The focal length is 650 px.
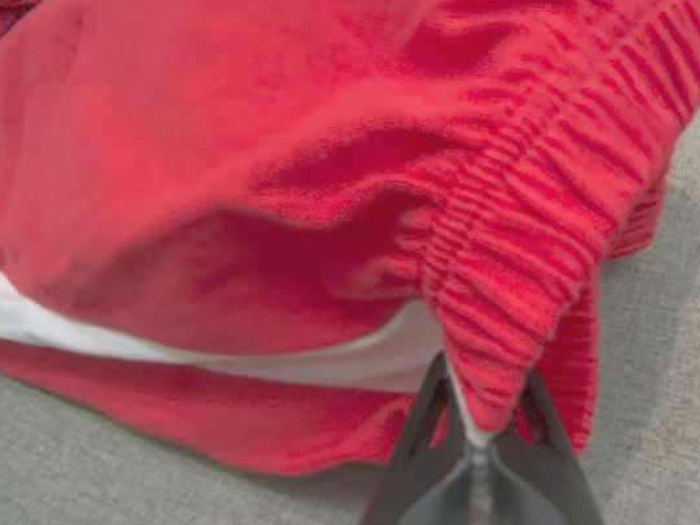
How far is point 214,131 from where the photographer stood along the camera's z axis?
10.5 cm

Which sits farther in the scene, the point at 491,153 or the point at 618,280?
the point at 618,280

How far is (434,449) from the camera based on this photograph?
78mm

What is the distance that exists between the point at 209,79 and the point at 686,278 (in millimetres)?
118

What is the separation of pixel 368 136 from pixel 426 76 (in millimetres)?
12

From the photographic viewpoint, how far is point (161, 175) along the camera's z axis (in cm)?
11.1

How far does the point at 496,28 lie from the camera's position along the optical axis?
0.278 feet

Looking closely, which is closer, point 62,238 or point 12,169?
point 62,238

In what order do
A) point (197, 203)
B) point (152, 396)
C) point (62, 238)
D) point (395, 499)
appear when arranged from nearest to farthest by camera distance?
point (395, 499)
point (197, 203)
point (62, 238)
point (152, 396)

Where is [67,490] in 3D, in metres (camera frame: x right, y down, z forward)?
(-0.063, 0.051, 0.152)

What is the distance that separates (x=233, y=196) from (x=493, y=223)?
3.8 centimetres

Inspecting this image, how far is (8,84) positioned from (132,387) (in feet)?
0.241

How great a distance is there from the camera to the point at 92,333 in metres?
0.141

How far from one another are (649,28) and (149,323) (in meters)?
0.096

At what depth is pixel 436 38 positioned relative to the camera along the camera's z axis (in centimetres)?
8.7

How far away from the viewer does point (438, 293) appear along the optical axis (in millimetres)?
85

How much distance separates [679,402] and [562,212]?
0.074 meters

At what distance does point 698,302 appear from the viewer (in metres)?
0.144

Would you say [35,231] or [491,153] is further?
[35,231]

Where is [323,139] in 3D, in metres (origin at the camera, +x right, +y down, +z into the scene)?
(-0.003, -0.016, 0.088)

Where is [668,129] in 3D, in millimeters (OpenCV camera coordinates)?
(45, -19, 87)

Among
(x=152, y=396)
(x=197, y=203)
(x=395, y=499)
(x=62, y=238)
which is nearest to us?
(x=395, y=499)

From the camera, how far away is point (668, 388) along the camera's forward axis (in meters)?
0.130
